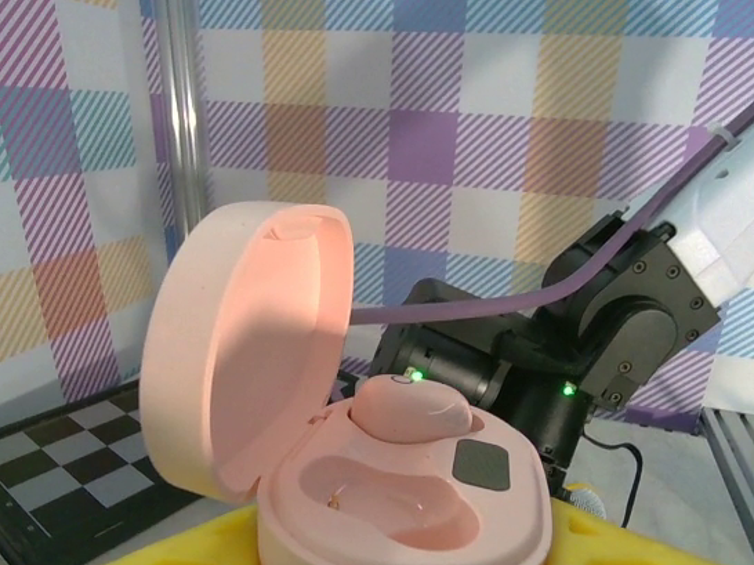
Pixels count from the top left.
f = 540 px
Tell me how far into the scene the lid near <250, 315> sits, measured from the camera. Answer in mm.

81mm.

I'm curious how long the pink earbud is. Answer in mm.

20mm.

